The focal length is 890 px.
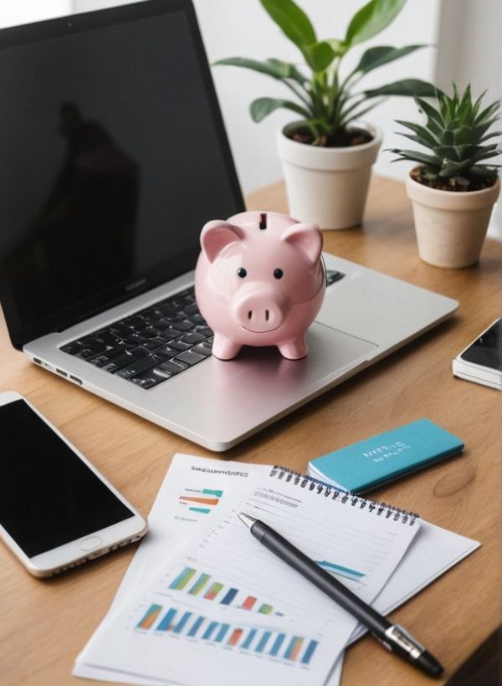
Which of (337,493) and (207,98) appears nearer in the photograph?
(337,493)

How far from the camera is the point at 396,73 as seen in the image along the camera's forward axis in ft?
5.35

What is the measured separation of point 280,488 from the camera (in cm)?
76

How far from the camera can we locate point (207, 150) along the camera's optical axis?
1.12m

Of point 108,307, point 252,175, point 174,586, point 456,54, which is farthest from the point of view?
point 252,175

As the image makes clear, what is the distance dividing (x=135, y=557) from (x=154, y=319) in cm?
36

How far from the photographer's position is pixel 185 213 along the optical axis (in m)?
1.10

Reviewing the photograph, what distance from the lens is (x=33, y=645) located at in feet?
2.03

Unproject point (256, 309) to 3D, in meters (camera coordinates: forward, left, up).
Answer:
(0.84, -0.01, 0.03)

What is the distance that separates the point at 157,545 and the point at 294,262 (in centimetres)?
29

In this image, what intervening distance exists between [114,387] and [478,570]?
15.2 inches

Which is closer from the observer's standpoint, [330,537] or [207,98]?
[330,537]

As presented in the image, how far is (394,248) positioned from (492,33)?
529 mm

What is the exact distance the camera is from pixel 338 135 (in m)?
1.25

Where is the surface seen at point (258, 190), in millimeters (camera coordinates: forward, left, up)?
(1412, -13, 241)

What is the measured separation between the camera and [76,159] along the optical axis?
38.8 inches

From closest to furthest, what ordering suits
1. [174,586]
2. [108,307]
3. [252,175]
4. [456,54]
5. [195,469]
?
[174,586] → [195,469] → [108,307] → [456,54] → [252,175]

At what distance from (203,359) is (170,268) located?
0.20 metres

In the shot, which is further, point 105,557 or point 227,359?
point 227,359

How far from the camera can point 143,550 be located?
0.70 m

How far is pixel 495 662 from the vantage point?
2.35 feet

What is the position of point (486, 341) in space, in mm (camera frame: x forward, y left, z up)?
(951, -251, 1)

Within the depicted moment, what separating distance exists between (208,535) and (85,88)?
1.78 ft
